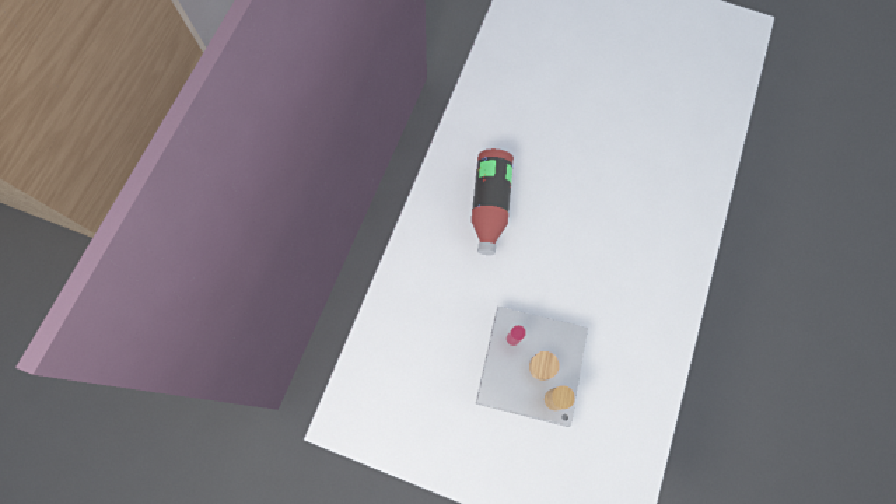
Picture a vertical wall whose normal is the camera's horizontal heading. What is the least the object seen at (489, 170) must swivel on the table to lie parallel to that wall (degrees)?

84

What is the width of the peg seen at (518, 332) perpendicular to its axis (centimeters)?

2.2

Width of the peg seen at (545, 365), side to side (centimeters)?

4.2

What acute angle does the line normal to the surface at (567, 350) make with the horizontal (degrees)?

90

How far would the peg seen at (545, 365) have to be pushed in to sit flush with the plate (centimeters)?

2.7

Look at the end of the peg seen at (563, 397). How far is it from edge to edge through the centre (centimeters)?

3.3

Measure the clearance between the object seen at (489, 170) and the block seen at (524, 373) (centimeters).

8.9

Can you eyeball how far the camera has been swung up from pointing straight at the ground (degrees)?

17

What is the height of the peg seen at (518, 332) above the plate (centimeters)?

5.8

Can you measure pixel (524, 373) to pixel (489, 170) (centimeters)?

33.6

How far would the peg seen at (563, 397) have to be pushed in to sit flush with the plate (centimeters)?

6.3

